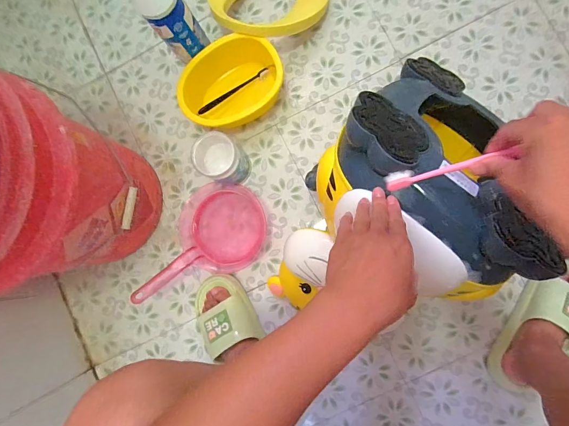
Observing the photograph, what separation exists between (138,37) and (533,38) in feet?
2.86

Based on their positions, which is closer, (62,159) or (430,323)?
(62,159)

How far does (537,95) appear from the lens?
65.1 centimetres

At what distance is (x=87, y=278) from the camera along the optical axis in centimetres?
74.4

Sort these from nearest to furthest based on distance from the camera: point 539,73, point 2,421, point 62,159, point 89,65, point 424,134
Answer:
1. point 424,134
2. point 62,159
3. point 2,421
4. point 539,73
5. point 89,65

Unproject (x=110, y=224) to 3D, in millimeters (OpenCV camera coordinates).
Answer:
(-294, 20, 565)

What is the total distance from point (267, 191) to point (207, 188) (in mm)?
130

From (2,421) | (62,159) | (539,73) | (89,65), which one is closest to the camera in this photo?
(62,159)

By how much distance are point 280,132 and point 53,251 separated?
1.497ft

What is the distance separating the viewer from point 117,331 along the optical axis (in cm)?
73.9

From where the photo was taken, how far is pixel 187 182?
2.385 ft

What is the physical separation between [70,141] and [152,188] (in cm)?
24.2

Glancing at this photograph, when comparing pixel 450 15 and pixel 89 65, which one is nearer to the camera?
pixel 450 15

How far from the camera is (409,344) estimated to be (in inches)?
25.53

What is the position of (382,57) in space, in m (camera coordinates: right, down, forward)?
(0.214, -0.336, 0.691)

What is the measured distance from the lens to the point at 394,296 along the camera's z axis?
252 millimetres

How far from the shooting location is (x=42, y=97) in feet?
1.47

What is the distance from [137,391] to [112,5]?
87.2 centimetres

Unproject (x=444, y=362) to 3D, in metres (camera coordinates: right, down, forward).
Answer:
(0.321, 0.301, 0.636)

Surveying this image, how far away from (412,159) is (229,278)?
18.18 inches

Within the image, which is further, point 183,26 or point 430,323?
point 430,323

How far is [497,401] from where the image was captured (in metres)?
0.62

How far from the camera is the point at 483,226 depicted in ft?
1.12
